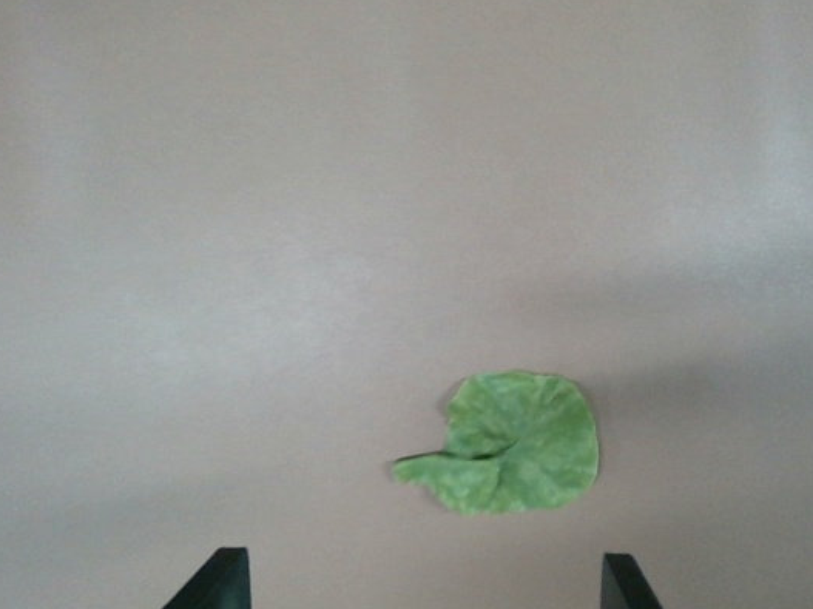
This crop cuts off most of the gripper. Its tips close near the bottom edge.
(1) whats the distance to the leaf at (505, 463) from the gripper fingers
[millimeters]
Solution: 269
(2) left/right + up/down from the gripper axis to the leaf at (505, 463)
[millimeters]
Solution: 39 to the right / 38 down
